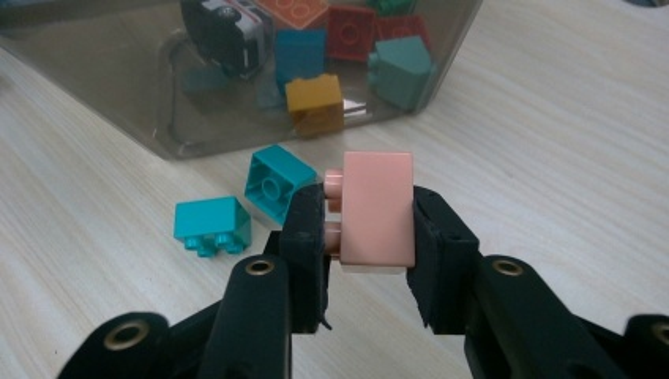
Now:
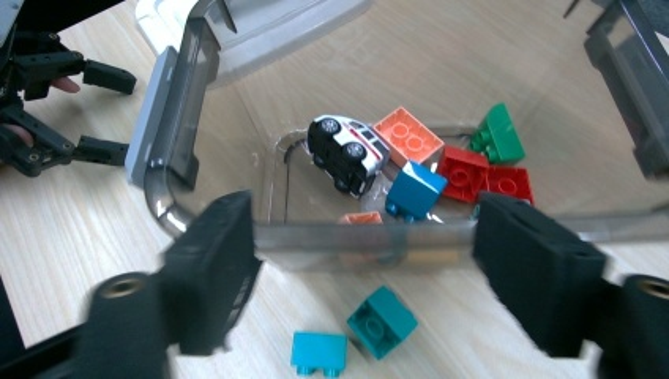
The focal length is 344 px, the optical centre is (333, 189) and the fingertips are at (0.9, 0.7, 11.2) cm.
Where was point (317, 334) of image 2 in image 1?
[202, 201]
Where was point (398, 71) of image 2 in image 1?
out of view
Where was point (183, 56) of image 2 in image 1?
out of view
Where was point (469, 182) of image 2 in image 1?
[360, 36]
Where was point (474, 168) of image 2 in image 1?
[362, 19]
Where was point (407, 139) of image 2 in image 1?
[293, 8]
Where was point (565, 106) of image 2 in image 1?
out of view
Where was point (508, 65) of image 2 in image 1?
out of view
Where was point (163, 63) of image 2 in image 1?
out of view
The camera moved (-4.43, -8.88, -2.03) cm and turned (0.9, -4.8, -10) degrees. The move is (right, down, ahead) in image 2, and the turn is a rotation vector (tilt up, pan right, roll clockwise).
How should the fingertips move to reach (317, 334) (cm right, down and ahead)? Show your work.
Match in image 1: (202, 201)
Lens distortion: small
Corrected for the turn = (202, 201) rotated by (-0.9, 4.8, 10) degrees = (233, 186)
Shift in y = 186 - 334 = -148 px
Pixels from centre = 186 - 189 = -3 px
Depth = (focal length * move down - pixels from centre * move ahead) / shift = (344 * (-8.88) - (-3) * (-2.03)) / (-148) = (-3054.72 - 6.09) / (-148) = -3060.81 / (-148) = 20.7 cm
Right of the camera = (x - centre x) * depth / focal length = (317 - 333) * 20.7 / 344 = -1.0 cm
Down from the camera = (y - centre y) * depth / focal length = (334 - 189) * 20.7 / 344 = 8.7 cm
Offset = (right, down, depth) - fingertips = (-1.0, 8.7, 20.7) - (0.9, 0.7, 11.2) = (-1.9, 8.0, 9.5) cm
Between the fingers? no
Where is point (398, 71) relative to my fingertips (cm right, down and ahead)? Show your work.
Match in image 1: out of view, so can't triangulate
Estimated depth: about 29.3 cm
Right of the camera = (x - centre x) * depth / focal length = (398 - 333) * 29.3 / 344 = 5.5 cm
Down from the camera = (y - centre y) * depth / focal length = (71 - 189) * 29.3 / 344 = -10.1 cm
Offset = (right, down, depth) - fingertips = (5.5, -10.1, 29.3) - (0.9, 0.7, 11.2) = (4.6, -10.8, 18.1) cm
Between the fingers? no
